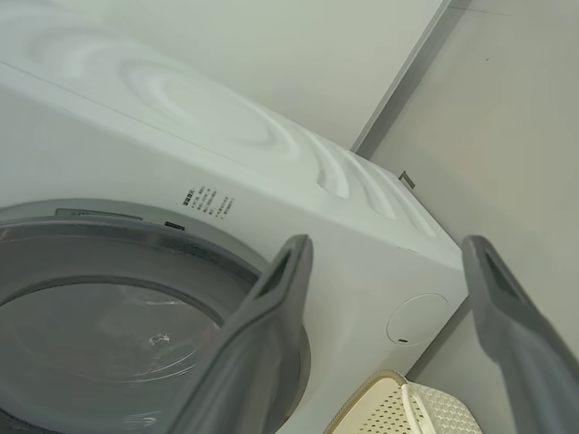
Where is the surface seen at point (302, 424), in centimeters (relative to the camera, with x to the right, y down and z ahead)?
(1.9, 34.5, 63.0)

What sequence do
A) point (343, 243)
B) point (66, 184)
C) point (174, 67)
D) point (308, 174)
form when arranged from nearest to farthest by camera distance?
1. point (66, 184)
2. point (343, 243)
3. point (308, 174)
4. point (174, 67)

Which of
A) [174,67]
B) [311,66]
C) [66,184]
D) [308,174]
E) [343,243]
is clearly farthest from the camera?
[311,66]

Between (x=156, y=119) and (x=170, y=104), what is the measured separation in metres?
0.08

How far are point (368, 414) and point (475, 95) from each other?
0.68 meters

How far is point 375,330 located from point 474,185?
0.34 meters

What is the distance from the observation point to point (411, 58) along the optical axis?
0.98 m

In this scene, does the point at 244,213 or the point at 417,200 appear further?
the point at 417,200

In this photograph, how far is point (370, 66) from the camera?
0.97 meters

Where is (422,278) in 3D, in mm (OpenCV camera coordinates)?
(191, 89, 533)

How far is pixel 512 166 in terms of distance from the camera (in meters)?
0.62

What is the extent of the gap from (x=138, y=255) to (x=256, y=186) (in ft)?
0.45

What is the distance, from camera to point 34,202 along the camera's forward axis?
423 millimetres

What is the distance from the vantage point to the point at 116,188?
16.61 inches

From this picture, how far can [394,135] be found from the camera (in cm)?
105.9

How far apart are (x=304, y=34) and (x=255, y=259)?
2.190ft

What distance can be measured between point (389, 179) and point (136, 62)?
53.8 centimetres

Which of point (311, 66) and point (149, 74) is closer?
point (149, 74)

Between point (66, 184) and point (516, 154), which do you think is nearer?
point (66, 184)

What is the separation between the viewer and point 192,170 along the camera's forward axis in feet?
1.39

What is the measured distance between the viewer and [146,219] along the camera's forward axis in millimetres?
445

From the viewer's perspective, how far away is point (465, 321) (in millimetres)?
575

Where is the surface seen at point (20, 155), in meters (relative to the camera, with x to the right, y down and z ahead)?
(-0.237, -0.054, 0.400)
